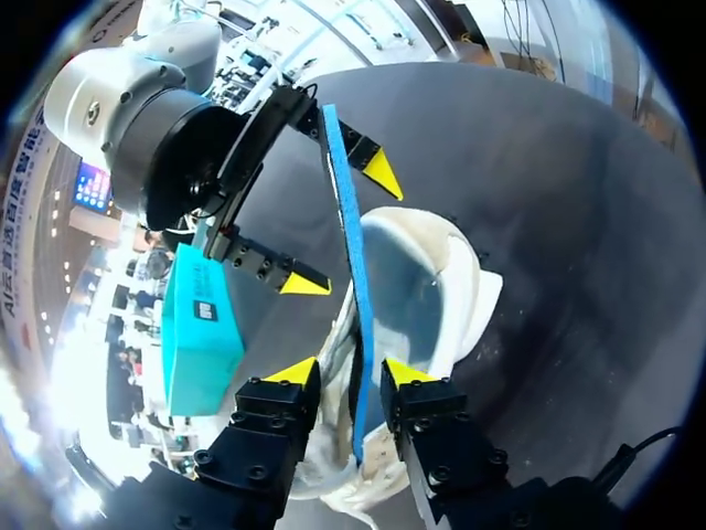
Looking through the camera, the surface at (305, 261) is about 34.0 cm away.
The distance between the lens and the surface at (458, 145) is 22.0 cm.
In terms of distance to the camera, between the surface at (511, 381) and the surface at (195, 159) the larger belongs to the surface at (511, 381).
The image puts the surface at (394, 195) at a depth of 15.3 cm.
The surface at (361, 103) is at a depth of 36.2 cm.
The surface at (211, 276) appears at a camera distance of 51.3 cm.
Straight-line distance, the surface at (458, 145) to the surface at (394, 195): 14.7 cm.
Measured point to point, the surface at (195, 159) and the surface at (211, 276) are 49.7 cm apart.
